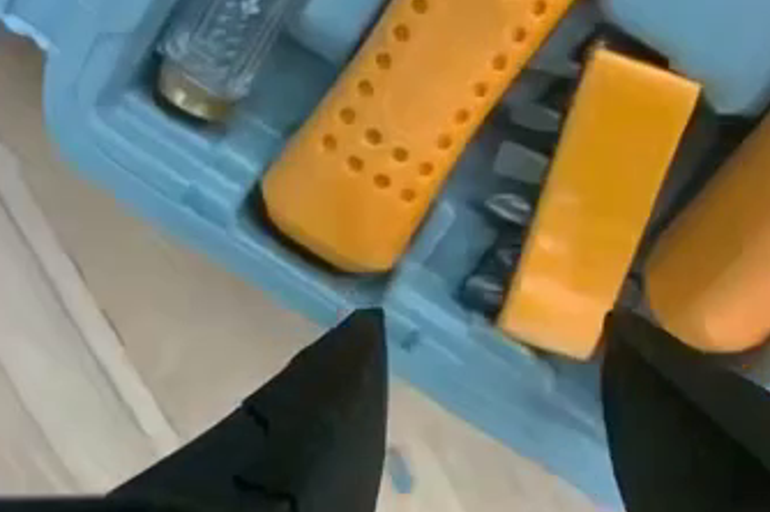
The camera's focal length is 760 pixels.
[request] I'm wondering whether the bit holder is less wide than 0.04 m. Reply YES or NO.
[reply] YES
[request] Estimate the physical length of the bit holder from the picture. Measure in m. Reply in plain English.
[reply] Probably 0.047 m.
